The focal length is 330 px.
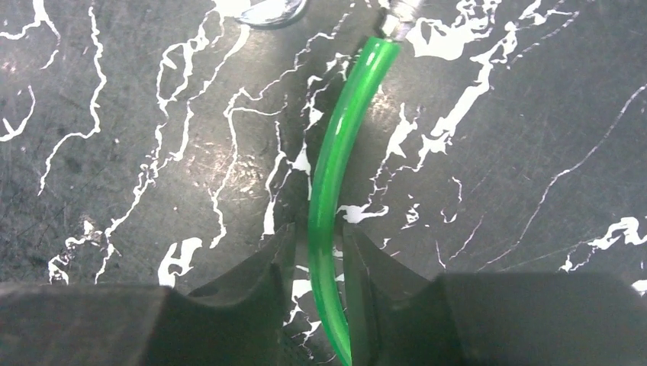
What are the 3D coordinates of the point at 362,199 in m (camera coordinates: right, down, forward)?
(0.017, 0.006, 0.149)

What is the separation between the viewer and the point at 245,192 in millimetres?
145

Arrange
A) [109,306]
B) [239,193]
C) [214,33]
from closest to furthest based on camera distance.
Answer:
[109,306] < [214,33] < [239,193]

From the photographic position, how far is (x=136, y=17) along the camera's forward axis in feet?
0.389

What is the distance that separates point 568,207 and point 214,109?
0.167 metres

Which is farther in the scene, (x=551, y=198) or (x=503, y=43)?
(x=551, y=198)

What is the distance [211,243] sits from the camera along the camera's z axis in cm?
15.4

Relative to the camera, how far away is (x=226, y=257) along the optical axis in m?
0.157

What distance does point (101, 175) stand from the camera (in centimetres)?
14.0

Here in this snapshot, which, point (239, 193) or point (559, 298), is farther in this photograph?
point (239, 193)

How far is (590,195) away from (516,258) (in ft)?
0.145

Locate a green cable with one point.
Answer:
(334, 152)

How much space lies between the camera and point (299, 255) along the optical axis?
15.8 cm

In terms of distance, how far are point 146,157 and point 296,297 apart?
0.096m

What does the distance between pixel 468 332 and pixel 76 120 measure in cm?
15.6

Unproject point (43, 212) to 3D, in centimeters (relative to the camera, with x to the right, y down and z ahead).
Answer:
(-12.4, 1.2, 14.5)

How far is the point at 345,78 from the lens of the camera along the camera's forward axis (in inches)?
5.10

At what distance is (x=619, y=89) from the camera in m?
0.136
